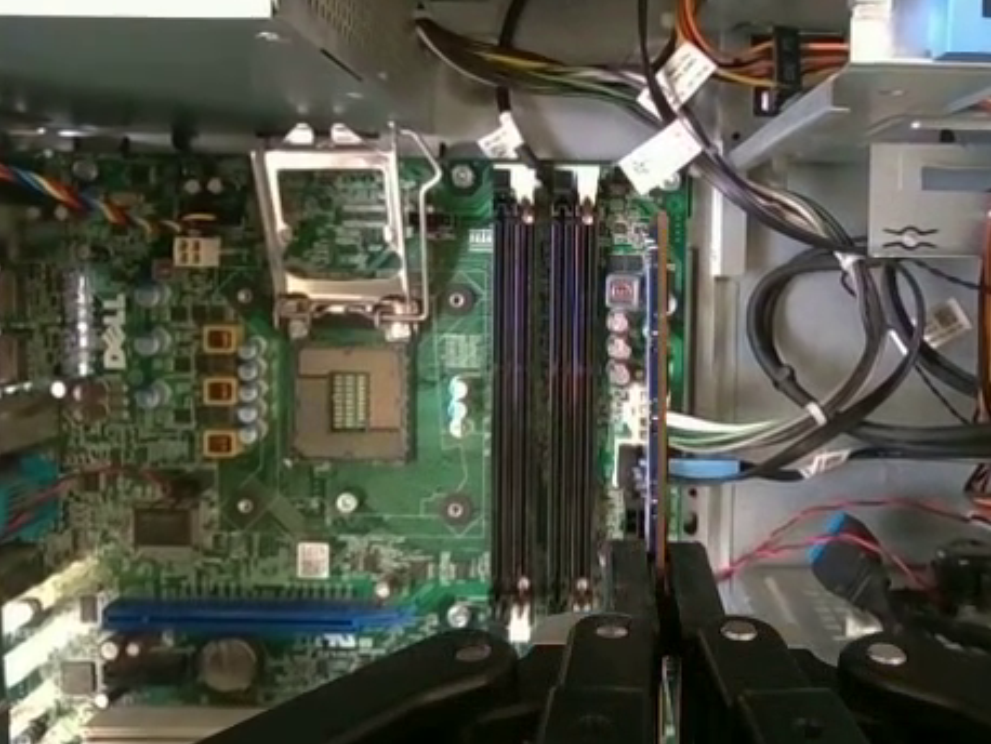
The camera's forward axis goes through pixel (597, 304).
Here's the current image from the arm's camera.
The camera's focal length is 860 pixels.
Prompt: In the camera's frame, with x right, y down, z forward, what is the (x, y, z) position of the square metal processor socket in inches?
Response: -3.4, 1.4, 11.9

